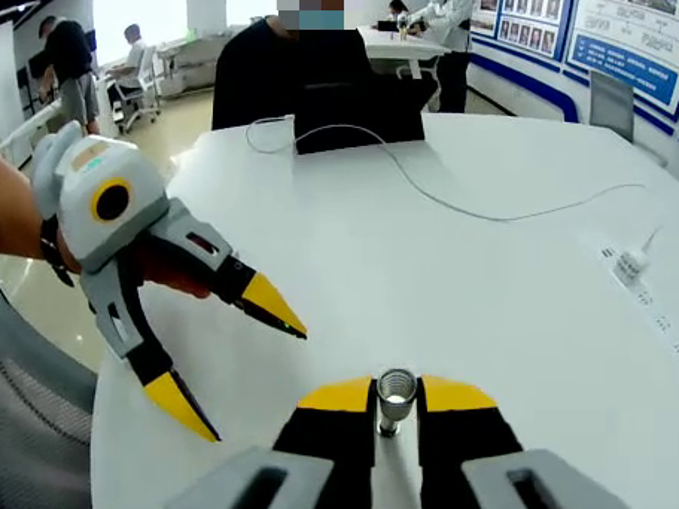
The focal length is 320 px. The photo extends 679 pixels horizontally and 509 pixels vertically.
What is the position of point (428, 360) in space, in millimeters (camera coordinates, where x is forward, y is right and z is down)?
(232, 67, 86)

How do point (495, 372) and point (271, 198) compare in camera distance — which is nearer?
point (495, 372)

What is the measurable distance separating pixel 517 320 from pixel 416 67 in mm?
1978

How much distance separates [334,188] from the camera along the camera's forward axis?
415 millimetres

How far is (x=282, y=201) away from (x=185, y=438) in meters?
0.297

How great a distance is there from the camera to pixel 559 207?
369 millimetres

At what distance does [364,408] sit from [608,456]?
236 mm

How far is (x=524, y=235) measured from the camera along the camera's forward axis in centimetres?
32.9

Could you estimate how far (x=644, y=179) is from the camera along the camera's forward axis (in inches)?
17.43

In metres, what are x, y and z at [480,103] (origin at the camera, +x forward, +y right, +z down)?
(3.129, 1.618, -1.797)

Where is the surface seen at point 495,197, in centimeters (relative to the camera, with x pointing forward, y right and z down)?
(39.0, 21.3, -7.8)

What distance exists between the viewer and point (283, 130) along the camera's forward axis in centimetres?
57.6

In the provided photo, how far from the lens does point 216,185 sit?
1.435ft

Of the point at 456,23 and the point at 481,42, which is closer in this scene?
the point at 456,23

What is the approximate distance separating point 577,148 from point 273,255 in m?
0.673

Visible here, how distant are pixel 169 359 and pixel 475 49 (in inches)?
169.96

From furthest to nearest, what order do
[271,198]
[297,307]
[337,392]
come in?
[271,198]
[297,307]
[337,392]

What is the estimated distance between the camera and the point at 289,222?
0.366 meters

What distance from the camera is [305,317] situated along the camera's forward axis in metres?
0.270

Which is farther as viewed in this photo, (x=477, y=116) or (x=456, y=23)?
(x=456, y=23)

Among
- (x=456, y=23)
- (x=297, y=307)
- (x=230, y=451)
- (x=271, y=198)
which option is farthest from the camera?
(x=456, y=23)

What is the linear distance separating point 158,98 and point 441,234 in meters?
4.642

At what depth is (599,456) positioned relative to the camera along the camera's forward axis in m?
0.142
